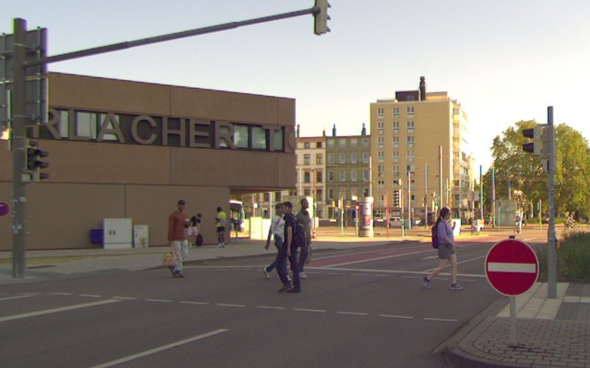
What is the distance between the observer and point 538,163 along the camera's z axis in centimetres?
1075

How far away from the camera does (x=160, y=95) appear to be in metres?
31.2

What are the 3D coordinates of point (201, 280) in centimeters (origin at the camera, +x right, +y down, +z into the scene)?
(-194, 201, 1369)

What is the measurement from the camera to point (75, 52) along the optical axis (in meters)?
16.0

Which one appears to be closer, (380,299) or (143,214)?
(380,299)

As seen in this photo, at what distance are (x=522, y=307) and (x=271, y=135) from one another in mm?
25146

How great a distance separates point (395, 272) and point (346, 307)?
19.8ft

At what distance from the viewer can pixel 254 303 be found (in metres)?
10.2

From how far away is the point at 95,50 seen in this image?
15800 millimetres

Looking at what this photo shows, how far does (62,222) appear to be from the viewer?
96.2 feet

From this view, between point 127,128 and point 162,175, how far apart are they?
2578 mm

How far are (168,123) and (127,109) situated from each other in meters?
1.91

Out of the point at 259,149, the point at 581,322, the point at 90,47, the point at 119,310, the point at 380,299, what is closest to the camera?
the point at 581,322

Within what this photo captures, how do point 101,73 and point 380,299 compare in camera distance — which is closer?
point 380,299

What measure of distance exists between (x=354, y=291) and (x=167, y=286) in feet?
12.1

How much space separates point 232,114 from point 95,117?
625cm

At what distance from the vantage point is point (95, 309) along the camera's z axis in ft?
32.0

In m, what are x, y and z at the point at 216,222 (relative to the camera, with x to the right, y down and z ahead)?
(-3.43, 1.72, 29.11)

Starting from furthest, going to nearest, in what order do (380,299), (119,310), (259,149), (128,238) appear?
(259,149)
(128,238)
(380,299)
(119,310)

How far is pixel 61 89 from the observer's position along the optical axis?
29571 mm

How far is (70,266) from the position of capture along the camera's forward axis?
18.7 meters

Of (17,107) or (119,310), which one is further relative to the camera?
(17,107)

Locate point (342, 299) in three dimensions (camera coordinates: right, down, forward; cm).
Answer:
(81, 187, 1021)
